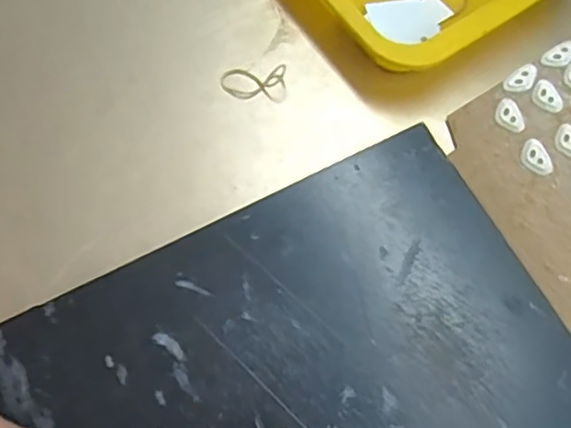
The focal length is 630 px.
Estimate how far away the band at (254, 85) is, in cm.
45.2
